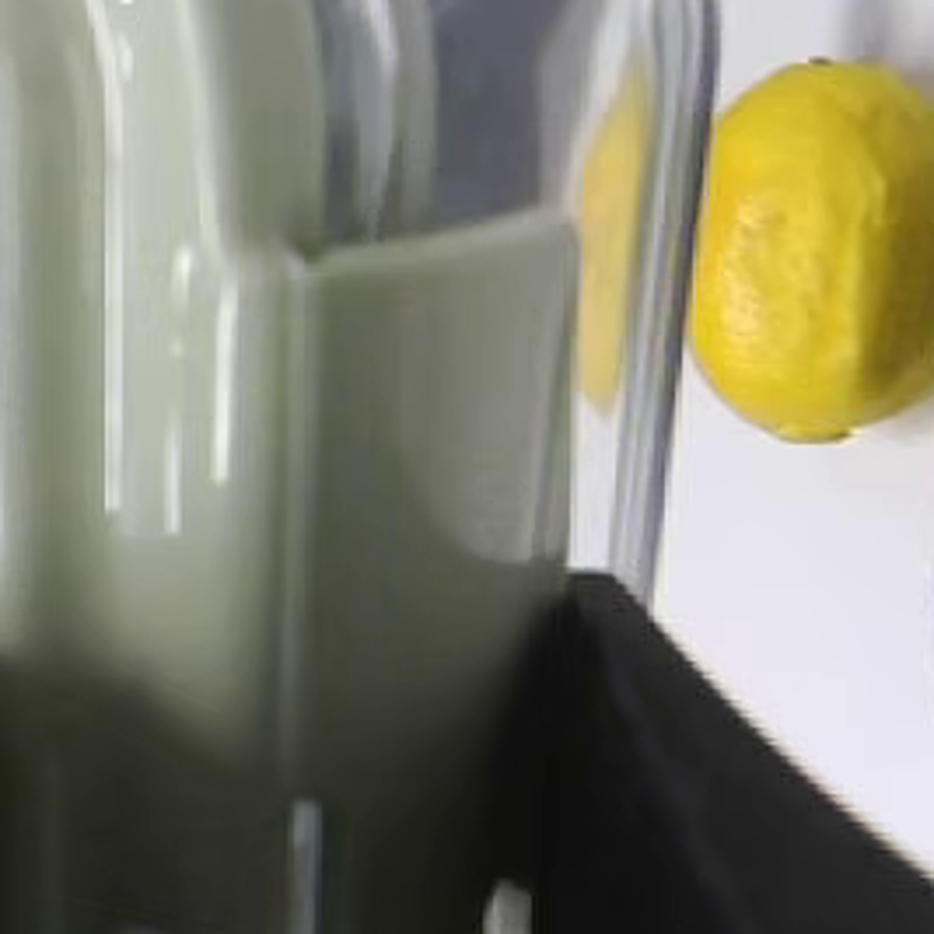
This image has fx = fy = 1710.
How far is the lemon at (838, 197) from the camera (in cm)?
30.2
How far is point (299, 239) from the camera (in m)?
0.09
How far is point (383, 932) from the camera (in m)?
0.10
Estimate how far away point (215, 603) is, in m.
0.10
